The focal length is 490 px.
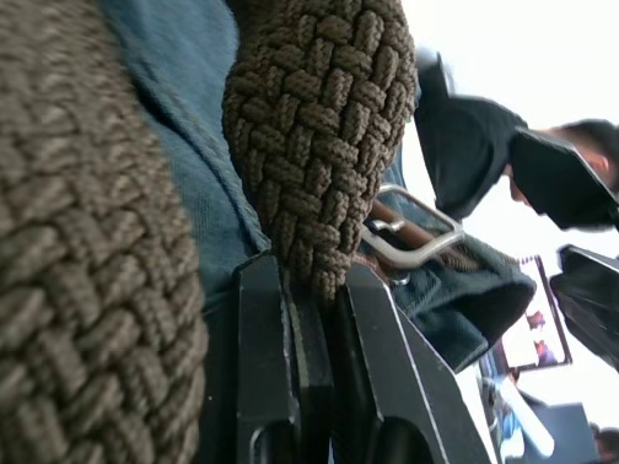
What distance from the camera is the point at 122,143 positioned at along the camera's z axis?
0.199ft

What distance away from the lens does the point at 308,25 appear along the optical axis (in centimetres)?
7.4

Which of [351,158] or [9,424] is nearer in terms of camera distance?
[9,424]

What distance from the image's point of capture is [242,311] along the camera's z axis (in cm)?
6.6

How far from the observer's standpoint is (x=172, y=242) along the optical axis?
0.059 metres

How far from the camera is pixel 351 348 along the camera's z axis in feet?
0.206

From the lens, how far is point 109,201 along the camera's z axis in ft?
0.179

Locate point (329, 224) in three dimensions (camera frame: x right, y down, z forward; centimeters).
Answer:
(0.3, -0.1, 7.1)

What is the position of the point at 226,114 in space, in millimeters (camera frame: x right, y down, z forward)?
(-13, -19, 76)

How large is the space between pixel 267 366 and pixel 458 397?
25 millimetres

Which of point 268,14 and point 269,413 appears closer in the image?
point 269,413

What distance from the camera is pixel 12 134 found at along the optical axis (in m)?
0.050

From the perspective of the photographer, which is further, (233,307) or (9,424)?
(233,307)

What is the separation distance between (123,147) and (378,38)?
4.0 cm

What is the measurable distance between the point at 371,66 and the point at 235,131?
0.073 ft

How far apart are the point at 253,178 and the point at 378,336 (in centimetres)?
2.9

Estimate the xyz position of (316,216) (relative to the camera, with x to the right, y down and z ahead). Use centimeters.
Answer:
(0.1, -0.2, 7.0)

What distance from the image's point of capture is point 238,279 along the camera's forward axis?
0.073 meters

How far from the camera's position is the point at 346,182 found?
0.071 m
